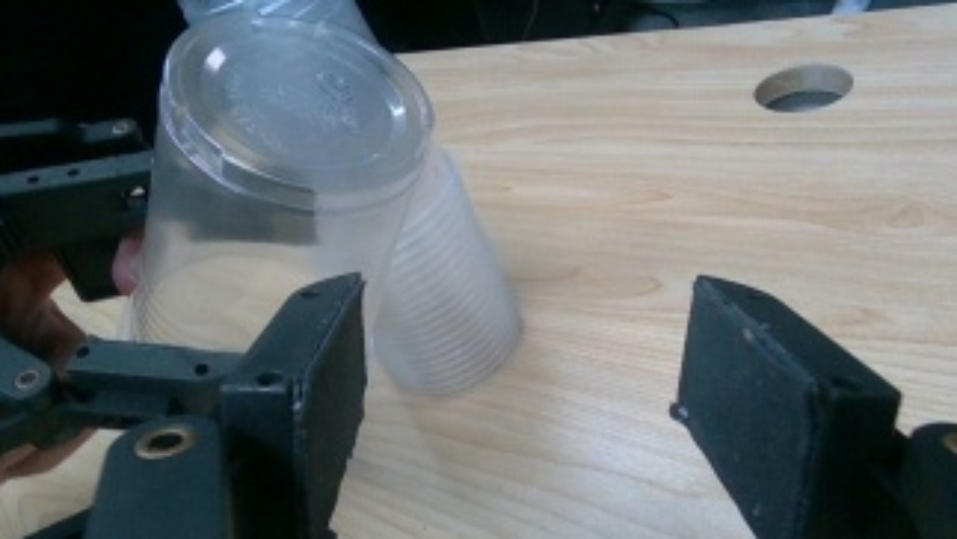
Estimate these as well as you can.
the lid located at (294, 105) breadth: 4.9 cm
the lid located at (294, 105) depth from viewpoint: 12.3 cm
